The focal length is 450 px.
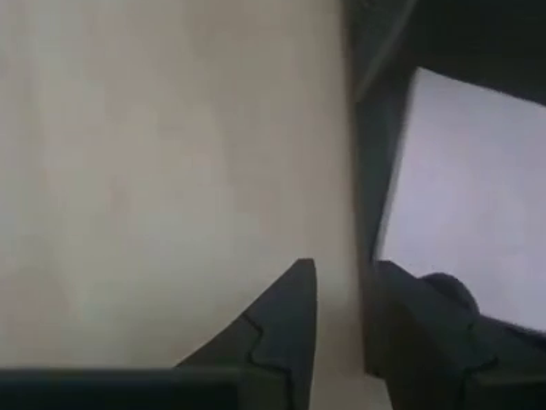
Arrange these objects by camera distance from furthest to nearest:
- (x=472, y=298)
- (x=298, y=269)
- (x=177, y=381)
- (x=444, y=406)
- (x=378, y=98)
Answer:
(x=378, y=98) > (x=472, y=298) > (x=298, y=269) > (x=444, y=406) > (x=177, y=381)

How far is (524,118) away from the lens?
15.2 centimetres

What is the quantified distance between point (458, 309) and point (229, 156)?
0.085m

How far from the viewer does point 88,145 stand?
13.3 cm

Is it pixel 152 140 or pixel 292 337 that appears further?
pixel 152 140

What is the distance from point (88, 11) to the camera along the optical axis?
14.7cm

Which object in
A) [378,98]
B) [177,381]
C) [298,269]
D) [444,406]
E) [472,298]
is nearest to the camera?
[177,381]

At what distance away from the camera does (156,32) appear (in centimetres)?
14.9

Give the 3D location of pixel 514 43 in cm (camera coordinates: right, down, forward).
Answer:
(8.9, -5.9, 15.8)

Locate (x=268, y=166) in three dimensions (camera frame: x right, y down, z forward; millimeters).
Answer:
(-1, -12, 141)

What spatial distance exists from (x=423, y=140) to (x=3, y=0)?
0.139 meters

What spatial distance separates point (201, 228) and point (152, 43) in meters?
0.064

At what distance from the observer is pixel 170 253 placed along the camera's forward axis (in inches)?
5.01

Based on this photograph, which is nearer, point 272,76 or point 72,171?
point 72,171

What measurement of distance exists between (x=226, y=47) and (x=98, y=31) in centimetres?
4.0

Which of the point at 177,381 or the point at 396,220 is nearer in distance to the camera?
the point at 177,381

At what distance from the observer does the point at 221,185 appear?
0.447 feet

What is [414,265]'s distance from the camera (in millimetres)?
131

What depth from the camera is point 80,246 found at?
0.406 feet

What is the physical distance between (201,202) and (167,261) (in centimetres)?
2.0

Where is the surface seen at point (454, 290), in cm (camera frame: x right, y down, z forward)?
(5.4, 2.5, 12.8)

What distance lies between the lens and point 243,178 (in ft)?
0.453

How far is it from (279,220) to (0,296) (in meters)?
0.076
